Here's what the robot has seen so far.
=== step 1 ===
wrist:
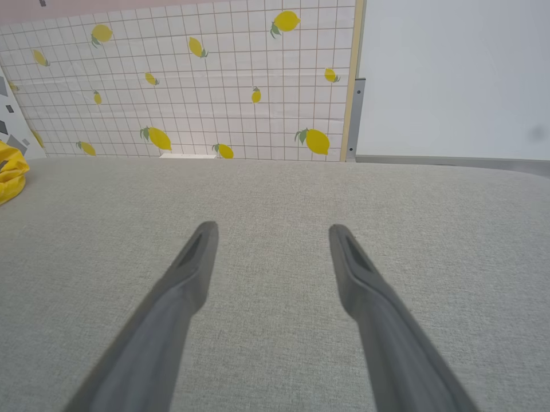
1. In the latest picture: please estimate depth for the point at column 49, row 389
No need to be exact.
20 cm or so.
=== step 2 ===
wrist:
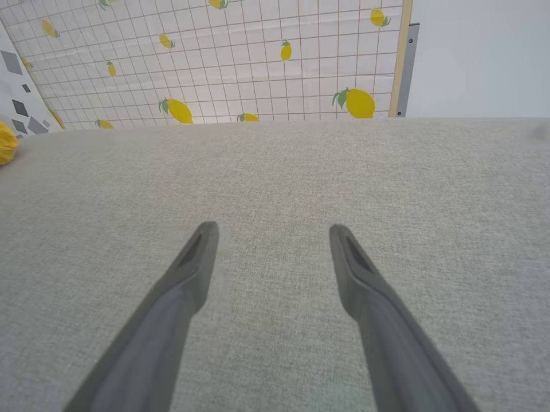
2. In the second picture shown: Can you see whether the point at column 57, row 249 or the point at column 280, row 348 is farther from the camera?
Farther: the point at column 57, row 249
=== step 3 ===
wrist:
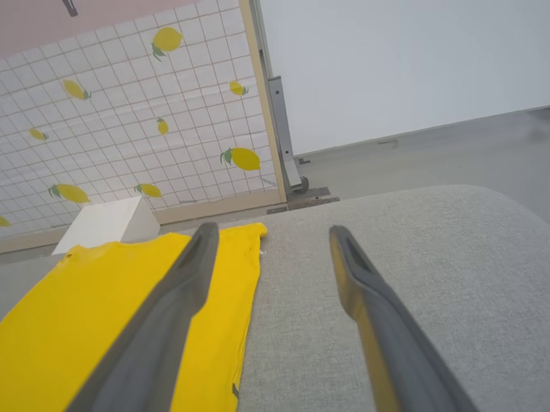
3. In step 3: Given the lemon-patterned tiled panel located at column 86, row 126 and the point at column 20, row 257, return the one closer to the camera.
The lemon-patterned tiled panel located at column 86, row 126 is in front.
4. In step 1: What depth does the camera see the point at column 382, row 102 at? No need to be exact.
Somewhere near 103 cm.
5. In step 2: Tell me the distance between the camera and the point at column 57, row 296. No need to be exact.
Somewhere near 17 cm.
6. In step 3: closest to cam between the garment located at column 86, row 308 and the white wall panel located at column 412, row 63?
That would be the garment.
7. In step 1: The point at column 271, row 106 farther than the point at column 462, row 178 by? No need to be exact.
49 cm behind.
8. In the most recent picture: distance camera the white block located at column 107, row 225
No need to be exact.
About 83 cm.
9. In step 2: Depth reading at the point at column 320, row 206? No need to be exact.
Close to 21 cm.
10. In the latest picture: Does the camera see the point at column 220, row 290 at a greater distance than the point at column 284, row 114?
No.
